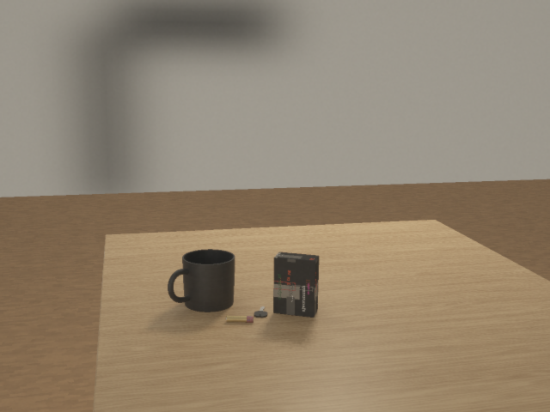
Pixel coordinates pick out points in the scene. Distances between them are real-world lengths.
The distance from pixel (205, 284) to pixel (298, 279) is 15.5 centimetres.
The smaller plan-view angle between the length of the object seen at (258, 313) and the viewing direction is 6°.
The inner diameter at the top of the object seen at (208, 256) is 8.6 centimetres.
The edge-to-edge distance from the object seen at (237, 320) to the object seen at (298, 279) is 4.7 centimetres.
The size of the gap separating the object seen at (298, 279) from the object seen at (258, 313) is 1.0 centimetres.
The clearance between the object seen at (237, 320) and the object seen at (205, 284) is 4.3 centimetres.
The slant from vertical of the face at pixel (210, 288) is 2°.
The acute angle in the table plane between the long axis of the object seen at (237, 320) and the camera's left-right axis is 1°.
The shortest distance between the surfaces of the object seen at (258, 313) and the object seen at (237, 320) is 1.6 centimetres.
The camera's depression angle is 13°.
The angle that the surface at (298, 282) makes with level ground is 90°.
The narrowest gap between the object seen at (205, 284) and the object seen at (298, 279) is 7.4 centimetres.
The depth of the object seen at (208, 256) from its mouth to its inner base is 8.3 centimetres.
